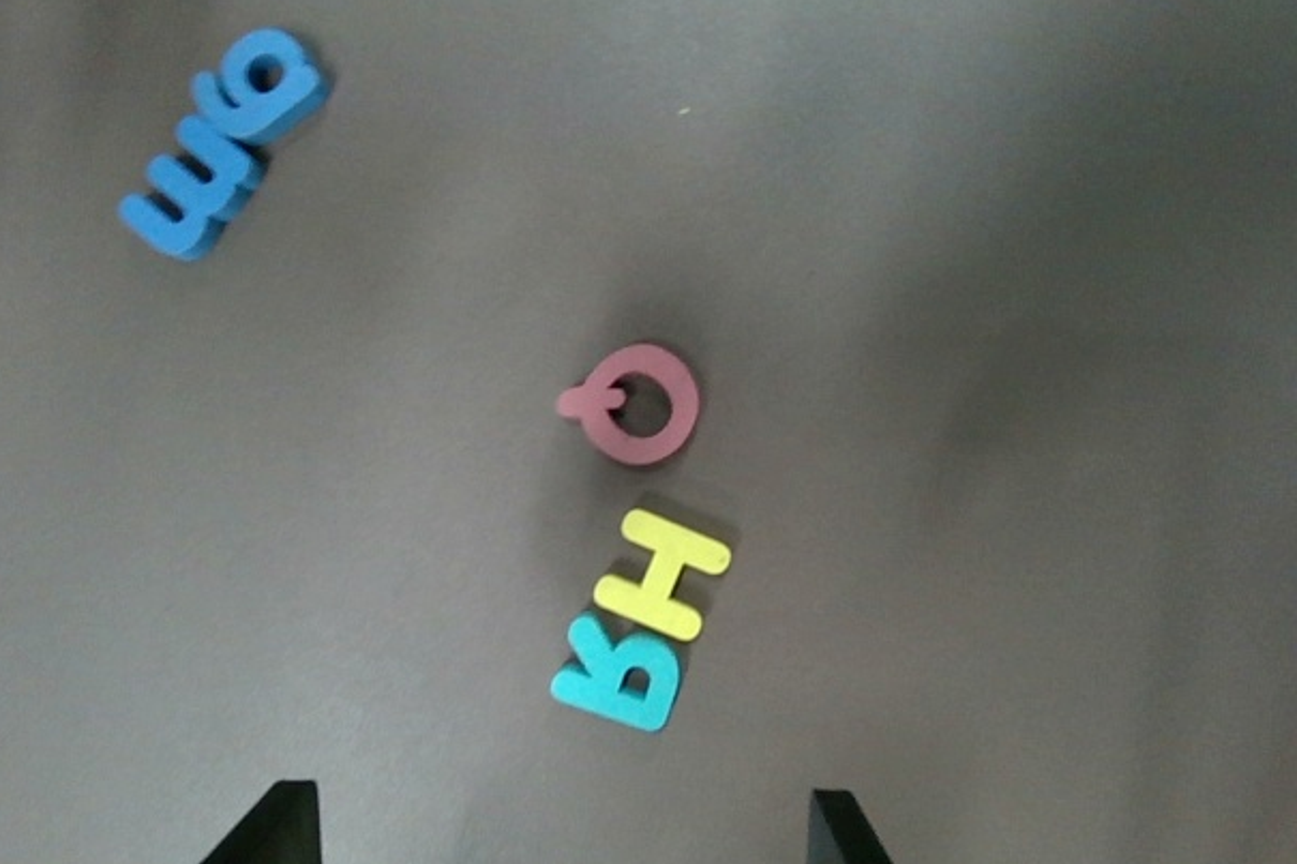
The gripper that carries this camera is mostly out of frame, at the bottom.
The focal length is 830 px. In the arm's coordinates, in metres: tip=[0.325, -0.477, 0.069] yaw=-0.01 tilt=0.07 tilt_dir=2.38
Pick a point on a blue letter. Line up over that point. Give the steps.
Blue letter: pixel (594, 689)
Where the gripper would land: (596, 716)
Gap right in the image ≈ 0.001 m
Gap up in the image ≈ 0.009 m
Image right, in the arm's axes = (cos(yaw), sin(yaw)) = (cos(-0.01), sin(-0.01)) = (1.000, -0.010)
Image up, in the arm's axes = (-sin(yaw), cos(yaw)) = (0.010, 1.000)
Move = gap right * image right + gap up * image up = 0.001 * (1.000, -0.010) + 0.009 * (0.010, 1.000) = (0.001, 0.009) m
Goal = tip + move = (0.325, -0.477) + (0.001, 0.009) = (0.326, -0.468) m
Length of the move = sqrt(0.001^2 + 0.009^2) = 0.009 m
Lined up before the move (within 0.02 m)? 0.009 < 0.02, so yes
